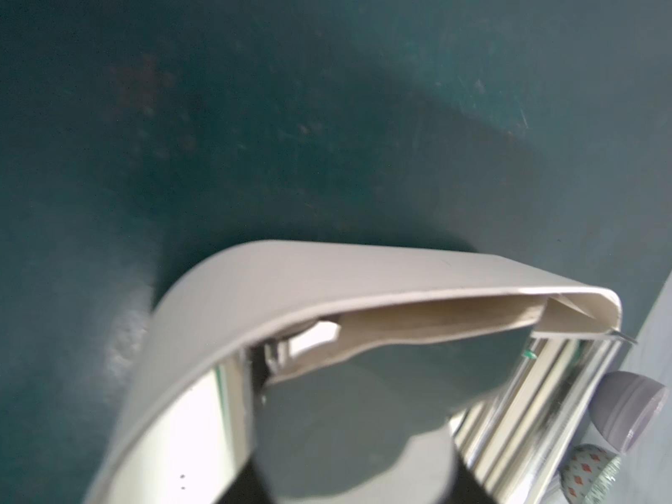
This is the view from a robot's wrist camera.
Tell me which of the lilac bowl at (627, 401) and the surface at (65, 306) sits nearer to the lens. Reply in plain English.
=> Weighing the lilac bowl at (627, 401) against the surface at (65, 306) for camera distance, the nearer is the surface at (65, 306).
dist the lilac bowl at (627, 401) to the surface at (571, 41)? Reply in plain English.
=> The estimated distance from the surface at (571, 41) to the lilac bowl at (627, 401) is 47.2 centimeters.
Estimate, in the real 3D scene, the distance from the surface at (634, 293) to the surface at (65, 306). Reply in plain English.
=> The surface at (634, 293) and the surface at (65, 306) are 56.7 centimeters apart.
Next: the surface at (249, 87) or the surface at (634, 293), which is closer to the camera? Reply in plain English.
=> Of the surface at (249, 87) and the surface at (634, 293), the lower depth value goes to the surface at (249, 87).
